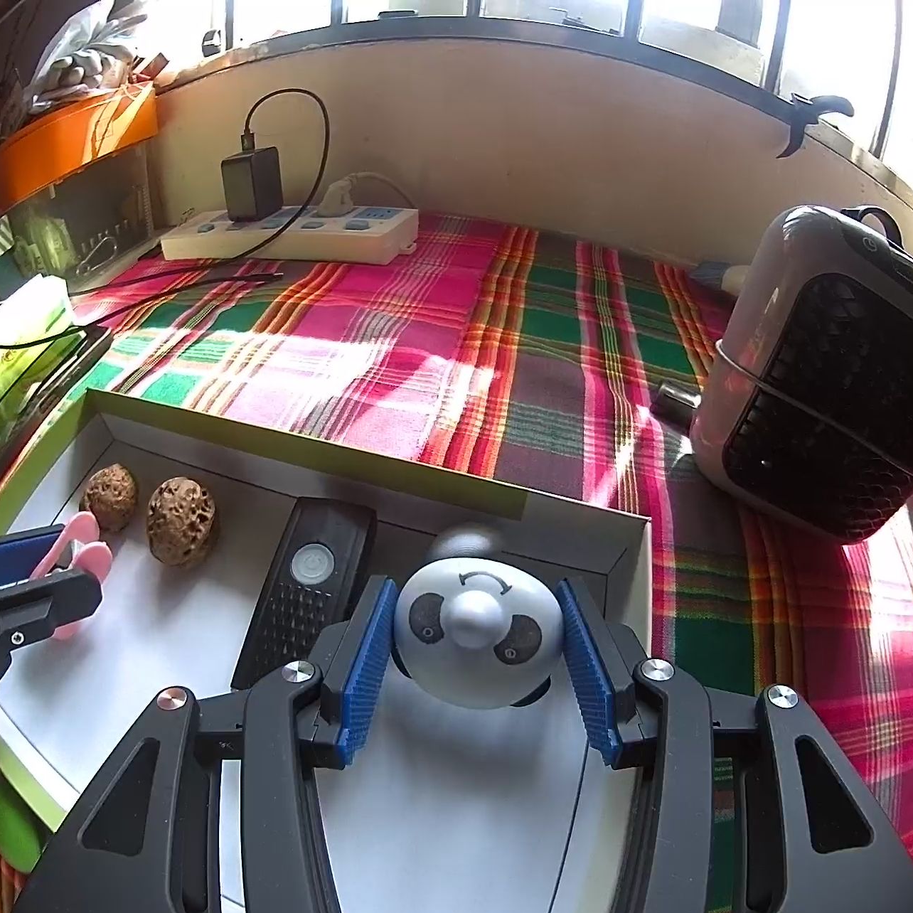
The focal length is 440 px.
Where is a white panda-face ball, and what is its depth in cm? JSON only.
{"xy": [476, 623], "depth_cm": 10.0}
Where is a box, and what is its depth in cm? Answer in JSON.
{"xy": [493, 813], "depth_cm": 9.5}
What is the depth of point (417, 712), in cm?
11.3
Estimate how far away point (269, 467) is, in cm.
14.4
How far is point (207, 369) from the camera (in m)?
0.203
